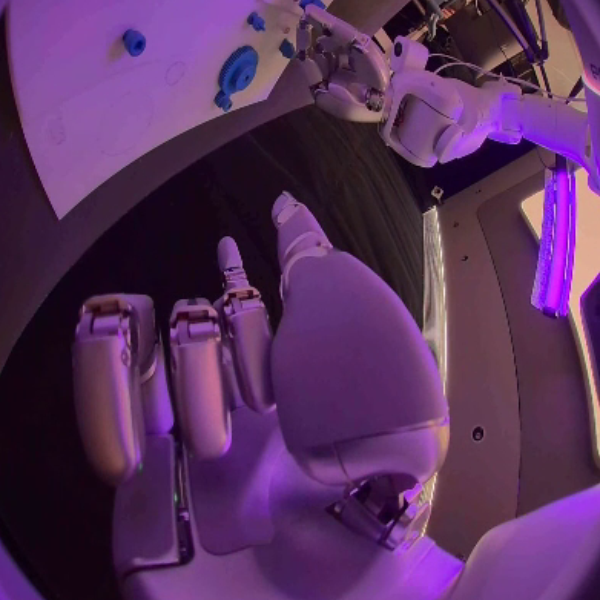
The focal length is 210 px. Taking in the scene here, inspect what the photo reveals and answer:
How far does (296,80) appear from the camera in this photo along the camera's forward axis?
0.386 meters

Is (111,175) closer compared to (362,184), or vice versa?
(111,175)

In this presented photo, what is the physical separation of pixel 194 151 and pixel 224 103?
0.370 ft

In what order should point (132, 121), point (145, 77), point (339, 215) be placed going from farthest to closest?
1. point (339, 215)
2. point (132, 121)
3. point (145, 77)

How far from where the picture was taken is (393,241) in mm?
1599

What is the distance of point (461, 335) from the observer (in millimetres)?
1327

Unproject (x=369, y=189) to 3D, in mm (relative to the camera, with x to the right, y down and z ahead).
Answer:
(560, -697, 1512)

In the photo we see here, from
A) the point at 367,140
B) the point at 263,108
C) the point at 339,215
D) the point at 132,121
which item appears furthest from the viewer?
the point at 367,140

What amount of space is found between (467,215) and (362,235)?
184.1 centimetres

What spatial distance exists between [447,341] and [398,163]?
80.99 inches

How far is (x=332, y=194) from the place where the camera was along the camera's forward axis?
43.64 inches

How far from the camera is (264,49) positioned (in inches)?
7.92

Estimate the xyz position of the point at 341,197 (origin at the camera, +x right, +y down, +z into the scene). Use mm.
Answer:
(256, -494, 1179)

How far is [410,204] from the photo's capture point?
2.329 meters

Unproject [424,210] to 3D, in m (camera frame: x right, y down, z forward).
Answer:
(1.814, -0.993, 2.590)

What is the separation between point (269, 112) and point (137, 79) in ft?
1.354

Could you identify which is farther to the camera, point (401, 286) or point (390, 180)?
point (390, 180)

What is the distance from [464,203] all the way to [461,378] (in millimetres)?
2026

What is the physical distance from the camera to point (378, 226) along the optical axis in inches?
57.63

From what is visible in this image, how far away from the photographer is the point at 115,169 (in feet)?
0.496

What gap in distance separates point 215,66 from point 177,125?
0.249ft

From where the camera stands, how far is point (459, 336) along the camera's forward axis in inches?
52.27

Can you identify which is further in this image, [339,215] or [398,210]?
[398,210]
